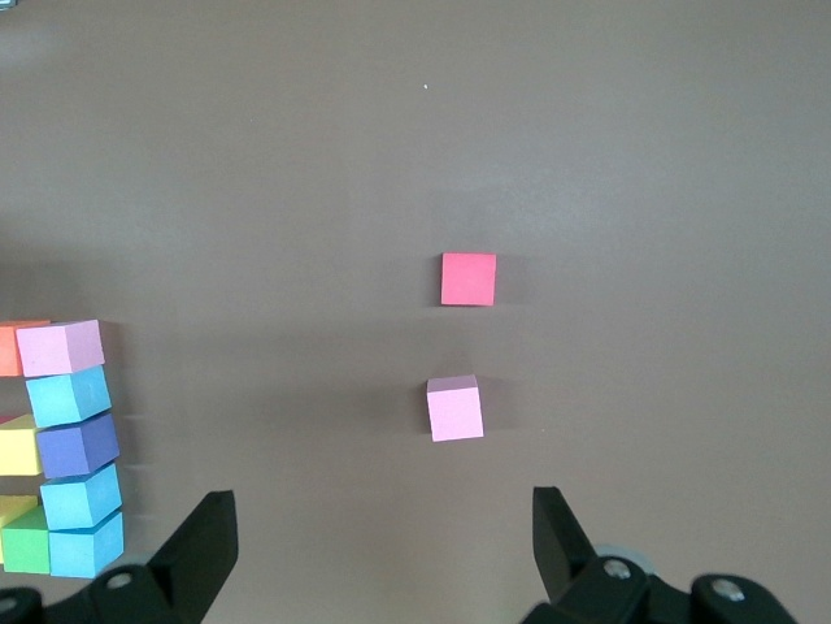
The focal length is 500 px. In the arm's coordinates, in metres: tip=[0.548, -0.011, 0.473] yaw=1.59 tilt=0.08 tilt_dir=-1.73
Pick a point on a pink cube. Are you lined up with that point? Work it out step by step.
Pink cube: at (455, 406)
Spot straight below the gripper: (438, 323)
Error right in the image ≈ 0.021 m
Error up in the image ≈ -0.091 m
Image right, in the arm's axes = (cos(yaw), sin(yaw)) = (cos(1.59), sin(1.59)) = (-0.019, 1.000)
Image up, in the arm's axes = (-sin(yaw), cos(yaw)) = (-1.000, -0.019)
Move = error right × image right + error up × image up = 0.021 × (-0.019, 1.000) + (-0.091) × (-1.000, -0.019) = (0.091, 0.023) m
Target = tip + move = (0.548, -0.011) + (0.091, 0.023) = (0.639, 0.012) m
Distance to move = √(0.091² + 0.023²) = 0.094 m
Lined up (within 0.02 m)? 0.094 ≥ 0.02, so no
